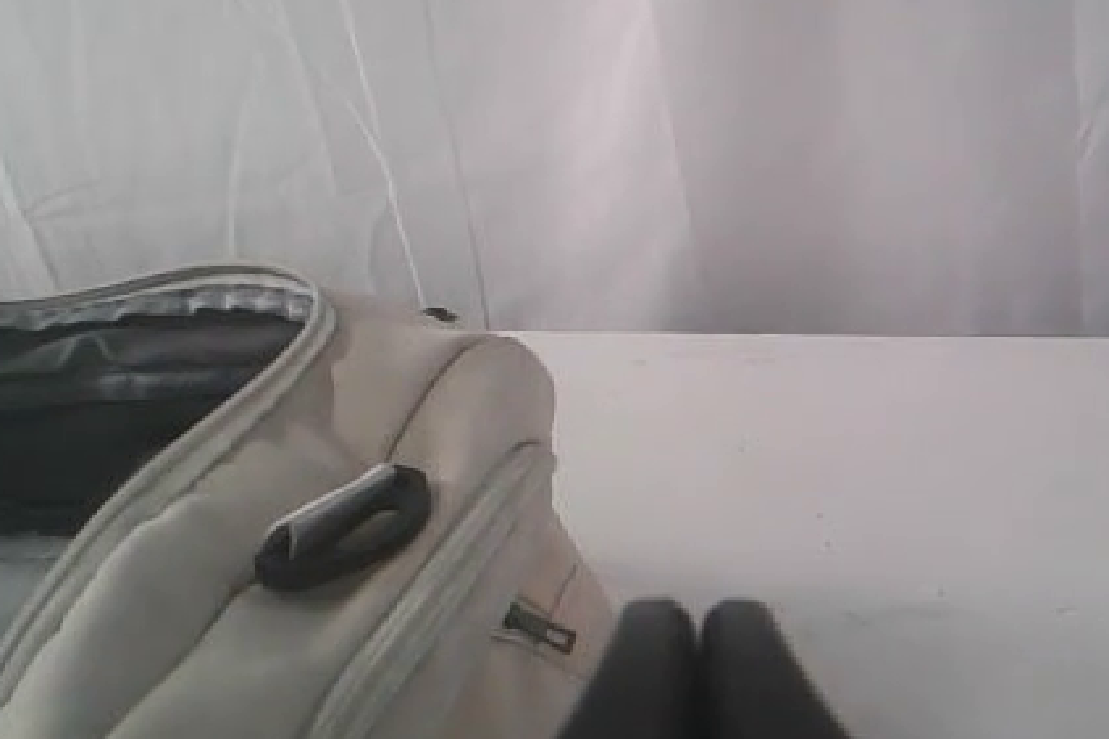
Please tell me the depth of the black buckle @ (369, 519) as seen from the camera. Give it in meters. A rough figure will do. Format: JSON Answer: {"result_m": 0.33}
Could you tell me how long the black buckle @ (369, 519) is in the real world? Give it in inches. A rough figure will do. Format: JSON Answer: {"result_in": 2}
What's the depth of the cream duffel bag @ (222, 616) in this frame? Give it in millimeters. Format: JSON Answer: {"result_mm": 299}
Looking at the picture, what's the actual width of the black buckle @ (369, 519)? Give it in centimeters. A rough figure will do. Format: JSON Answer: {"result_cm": 2}
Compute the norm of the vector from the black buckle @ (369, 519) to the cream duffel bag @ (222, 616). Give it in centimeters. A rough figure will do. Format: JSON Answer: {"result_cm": 4}
